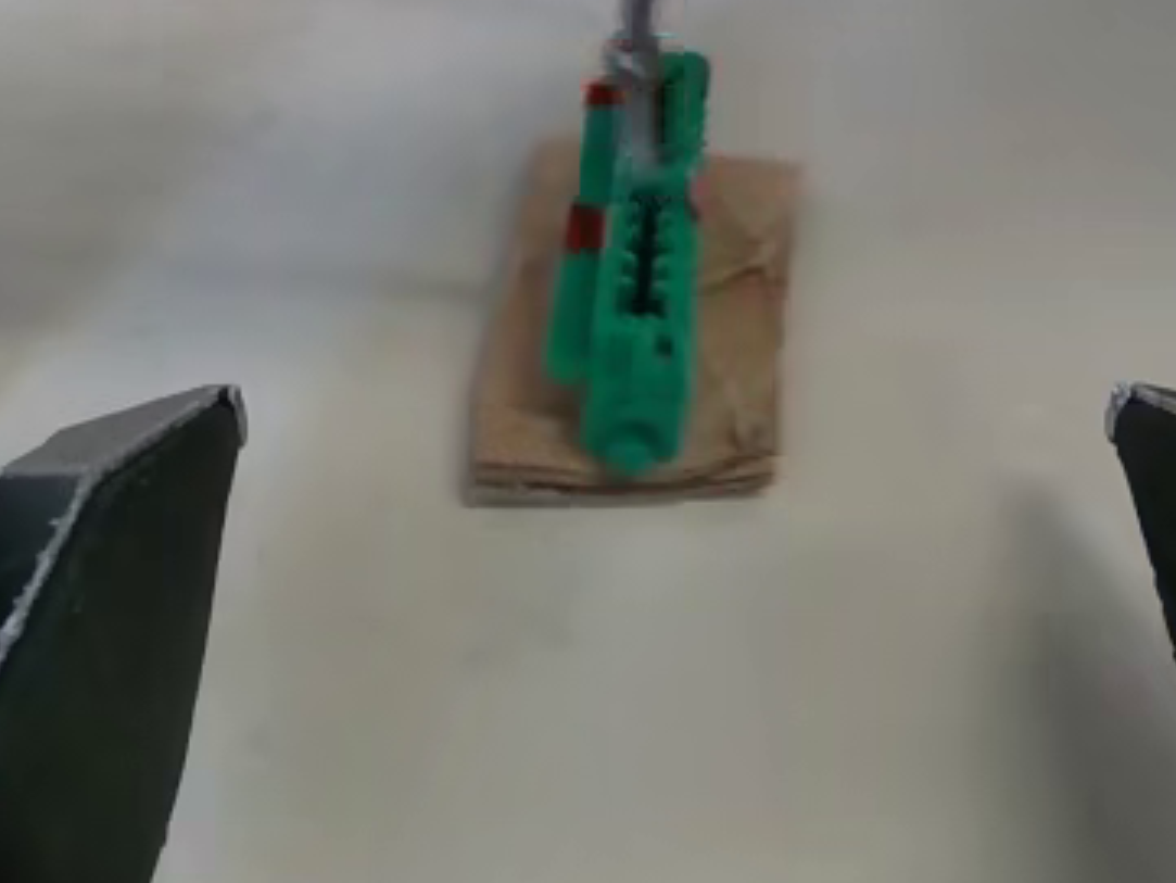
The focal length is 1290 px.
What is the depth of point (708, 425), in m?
0.112
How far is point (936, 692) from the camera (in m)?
0.097
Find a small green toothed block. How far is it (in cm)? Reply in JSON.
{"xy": [620, 343], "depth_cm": 11.3}
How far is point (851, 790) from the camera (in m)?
0.092
